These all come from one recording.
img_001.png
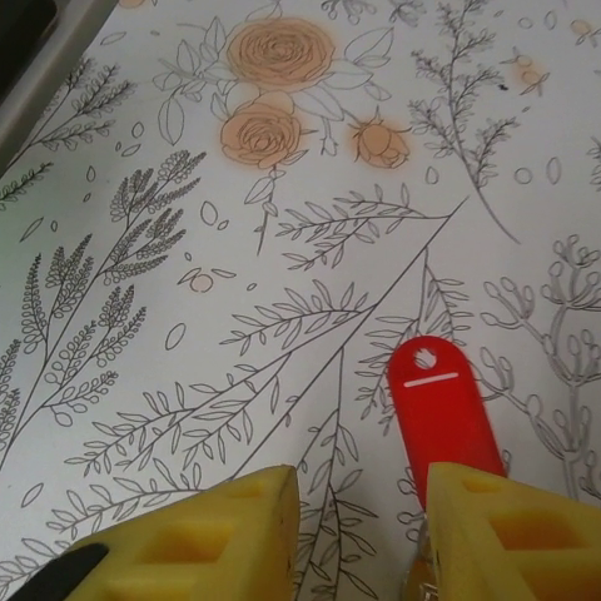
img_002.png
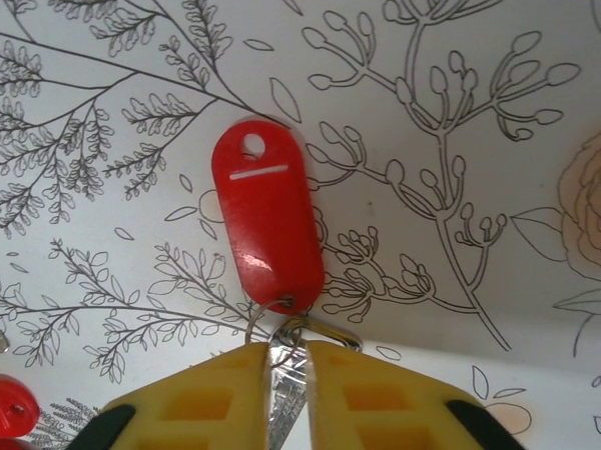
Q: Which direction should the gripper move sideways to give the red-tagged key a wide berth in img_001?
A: left
